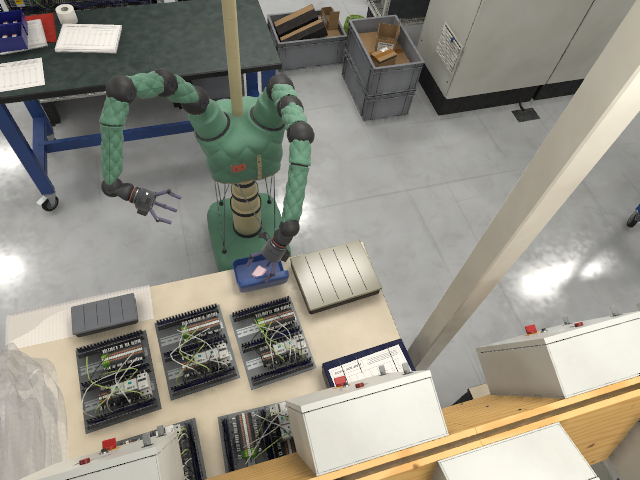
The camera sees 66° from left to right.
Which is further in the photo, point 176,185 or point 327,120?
point 327,120

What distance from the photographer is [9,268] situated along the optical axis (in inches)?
114.94

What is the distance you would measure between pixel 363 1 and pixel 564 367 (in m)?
4.261

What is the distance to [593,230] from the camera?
3417 millimetres

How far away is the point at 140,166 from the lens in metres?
3.402

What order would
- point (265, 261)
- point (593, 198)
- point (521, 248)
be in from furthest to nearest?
point (593, 198) → point (265, 261) → point (521, 248)

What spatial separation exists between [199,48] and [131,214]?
115.7 centimetres

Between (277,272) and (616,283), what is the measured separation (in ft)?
7.885

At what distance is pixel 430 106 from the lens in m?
3.958

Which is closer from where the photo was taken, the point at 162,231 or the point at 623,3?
the point at 162,231

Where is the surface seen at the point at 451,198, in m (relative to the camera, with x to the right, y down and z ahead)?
(0.918, -0.290, 3.469)

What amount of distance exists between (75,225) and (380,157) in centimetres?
209.9

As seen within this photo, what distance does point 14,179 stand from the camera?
10.701 feet

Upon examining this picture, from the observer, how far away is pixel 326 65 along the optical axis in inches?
162.22

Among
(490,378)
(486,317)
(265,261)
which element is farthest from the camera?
(486,317)

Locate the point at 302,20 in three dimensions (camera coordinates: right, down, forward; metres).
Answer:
(-0.138, -1.731, 3.919)

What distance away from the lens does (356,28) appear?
3.718m

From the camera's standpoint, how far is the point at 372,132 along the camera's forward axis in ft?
12.310

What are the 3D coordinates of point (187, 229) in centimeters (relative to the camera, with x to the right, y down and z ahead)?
(-84.3, -6.7, 316.1)

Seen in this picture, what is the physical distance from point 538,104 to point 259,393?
11.194 feet

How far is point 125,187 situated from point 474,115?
2984 mm

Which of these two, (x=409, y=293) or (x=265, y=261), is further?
(x=409, y=293)

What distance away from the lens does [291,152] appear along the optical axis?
1823 mm
